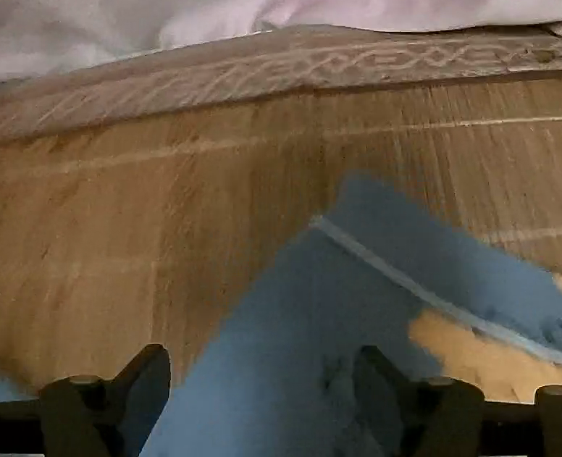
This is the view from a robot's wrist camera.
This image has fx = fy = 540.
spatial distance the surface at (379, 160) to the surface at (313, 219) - 43 mm.
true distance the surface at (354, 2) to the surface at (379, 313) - 171 mm.
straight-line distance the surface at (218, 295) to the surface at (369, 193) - 83 mm.
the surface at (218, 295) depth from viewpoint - 239 mm.
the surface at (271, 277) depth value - 238 mm.
